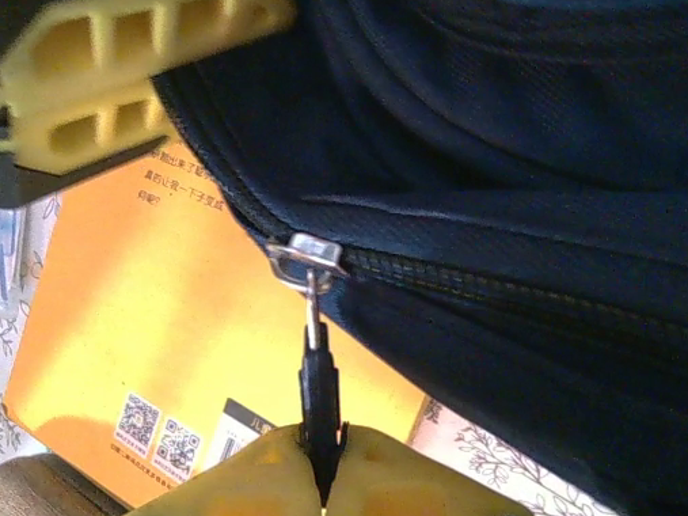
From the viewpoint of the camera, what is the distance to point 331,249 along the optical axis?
0.094 meters

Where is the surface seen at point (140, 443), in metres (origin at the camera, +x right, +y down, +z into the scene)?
(-0.067, 0.061, 0.170)

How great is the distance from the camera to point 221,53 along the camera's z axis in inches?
4.04

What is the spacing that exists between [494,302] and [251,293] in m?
0.083

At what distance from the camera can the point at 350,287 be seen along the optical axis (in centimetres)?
9.9

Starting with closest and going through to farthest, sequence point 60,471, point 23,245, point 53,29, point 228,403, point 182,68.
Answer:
point 53,29, point 182,68, point 228,403, point 60,471, point 23,245

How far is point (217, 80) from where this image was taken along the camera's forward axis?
0.333ft

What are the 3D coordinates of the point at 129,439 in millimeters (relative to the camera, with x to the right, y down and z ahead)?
(-71, 60, 172)

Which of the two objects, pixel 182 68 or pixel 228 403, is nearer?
pixel 182 68

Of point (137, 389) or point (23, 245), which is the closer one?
point (137, 389)

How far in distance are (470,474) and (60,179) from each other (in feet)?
0.409

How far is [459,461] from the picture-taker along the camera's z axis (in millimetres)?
147

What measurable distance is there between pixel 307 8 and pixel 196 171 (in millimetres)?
70

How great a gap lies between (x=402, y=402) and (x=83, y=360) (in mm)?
114

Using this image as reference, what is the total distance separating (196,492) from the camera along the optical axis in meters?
0.069

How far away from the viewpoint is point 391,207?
3.70 inches

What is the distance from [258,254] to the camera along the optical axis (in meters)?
0.155

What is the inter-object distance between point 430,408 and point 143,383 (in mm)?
93

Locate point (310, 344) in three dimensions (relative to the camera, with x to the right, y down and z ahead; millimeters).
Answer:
(-6, 14, 86)

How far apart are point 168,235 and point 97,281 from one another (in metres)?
0.035

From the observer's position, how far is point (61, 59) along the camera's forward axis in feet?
0.247

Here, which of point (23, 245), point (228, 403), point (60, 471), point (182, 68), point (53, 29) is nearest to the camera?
point (53, 29)

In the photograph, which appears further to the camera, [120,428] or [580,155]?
[120,428]
